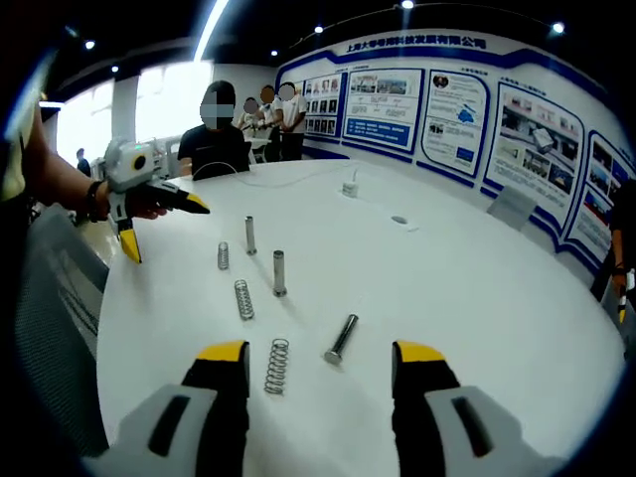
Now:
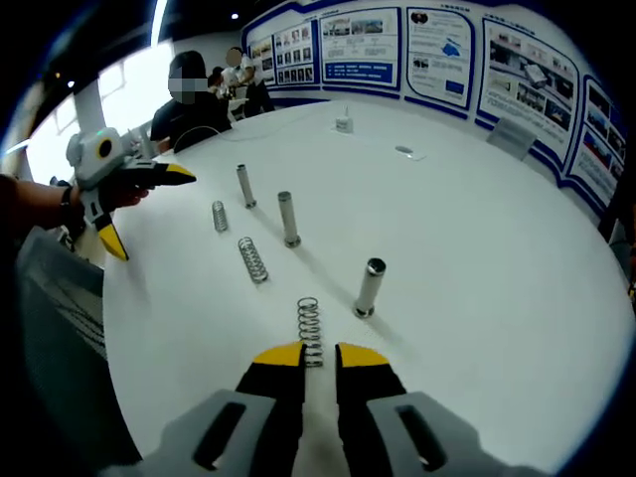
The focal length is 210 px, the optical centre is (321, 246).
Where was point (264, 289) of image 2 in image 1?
[249, 326]
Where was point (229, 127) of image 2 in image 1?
[247, 169]
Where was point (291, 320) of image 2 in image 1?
[265, 354]
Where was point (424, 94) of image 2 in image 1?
[436, 160]
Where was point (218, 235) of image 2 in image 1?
[219, 271]
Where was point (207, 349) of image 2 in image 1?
[191, 361]
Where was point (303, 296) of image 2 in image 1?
[278, 337]
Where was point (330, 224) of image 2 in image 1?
[316, 282]
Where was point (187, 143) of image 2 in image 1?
[206, 174]
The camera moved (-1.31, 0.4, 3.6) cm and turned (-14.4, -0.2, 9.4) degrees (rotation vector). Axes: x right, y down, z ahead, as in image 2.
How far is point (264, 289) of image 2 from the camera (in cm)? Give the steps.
Same point in image 1: (249, 326)
Lens distortion: too large to triangulate
Depth by eye ~ 17.4 cm
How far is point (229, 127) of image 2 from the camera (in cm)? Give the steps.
Same point in image 1: (247, 169)
Lens distortion: too large to triangulate
Depth by eye ~ 62.1 cm
